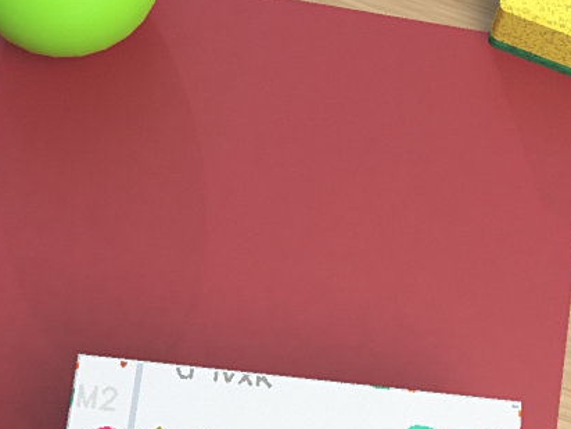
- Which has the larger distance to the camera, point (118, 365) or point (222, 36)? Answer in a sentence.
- Measured from the camera, the farther of point (118, 365) and point (222, 36) is point (222, 36).
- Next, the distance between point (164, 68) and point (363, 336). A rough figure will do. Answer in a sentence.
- Between point (164, 68) and point (363, 336), the distance is 122 millimetres.
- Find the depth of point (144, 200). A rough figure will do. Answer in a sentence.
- The estimated depth of point (144, 200) from the camera is 512 millimetres.
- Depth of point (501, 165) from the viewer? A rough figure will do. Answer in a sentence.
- Point (501, 165) has a depth from the camera of 519 millimetres.
